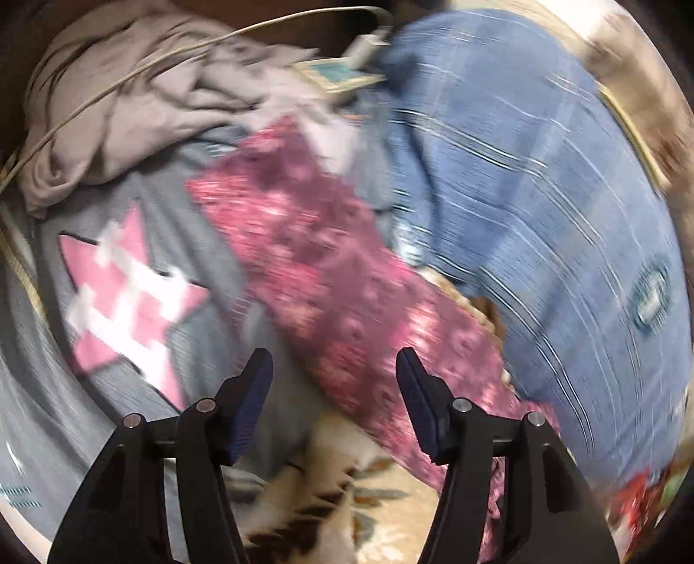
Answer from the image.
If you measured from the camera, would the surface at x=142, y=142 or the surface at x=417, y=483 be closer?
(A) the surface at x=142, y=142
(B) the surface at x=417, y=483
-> A
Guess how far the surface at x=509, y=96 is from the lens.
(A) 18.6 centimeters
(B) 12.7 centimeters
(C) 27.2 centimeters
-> A
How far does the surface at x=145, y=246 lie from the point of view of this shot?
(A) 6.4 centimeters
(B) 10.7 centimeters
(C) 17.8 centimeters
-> B
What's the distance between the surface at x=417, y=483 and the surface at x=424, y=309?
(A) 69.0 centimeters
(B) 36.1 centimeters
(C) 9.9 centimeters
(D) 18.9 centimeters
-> D
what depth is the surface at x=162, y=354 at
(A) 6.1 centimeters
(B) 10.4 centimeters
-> B
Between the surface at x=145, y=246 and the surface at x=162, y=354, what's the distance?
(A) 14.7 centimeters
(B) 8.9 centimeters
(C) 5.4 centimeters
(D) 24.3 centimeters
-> C
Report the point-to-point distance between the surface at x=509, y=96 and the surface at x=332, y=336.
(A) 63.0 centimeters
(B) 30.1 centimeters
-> B
